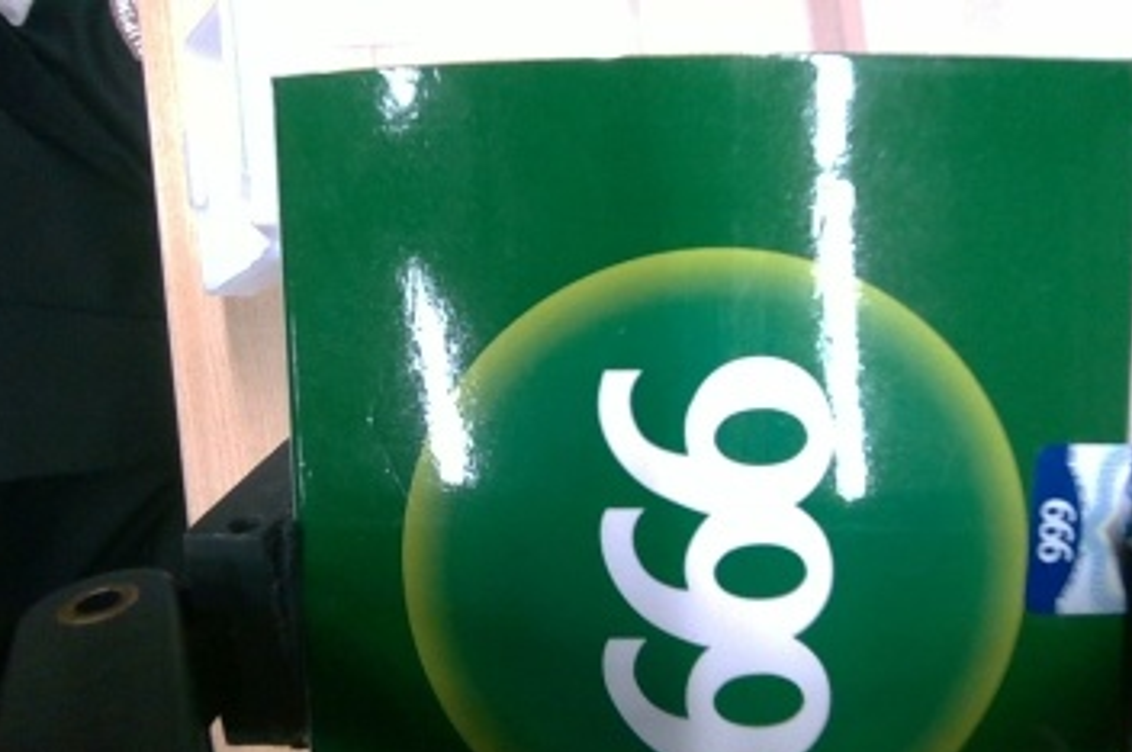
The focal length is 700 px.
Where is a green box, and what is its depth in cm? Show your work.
Location: (712, 297)
Edge pixels: (294, 412), (1127, 412)
Apparent size = 1127 - 294 = 833 px
Real size ~ 7.7 cm
Depth = focal length * real size / apparent size = 700 * 7.7 / 833 = 6.5 cm
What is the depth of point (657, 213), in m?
0.060
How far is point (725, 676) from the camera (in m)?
0.065
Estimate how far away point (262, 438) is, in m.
0.231
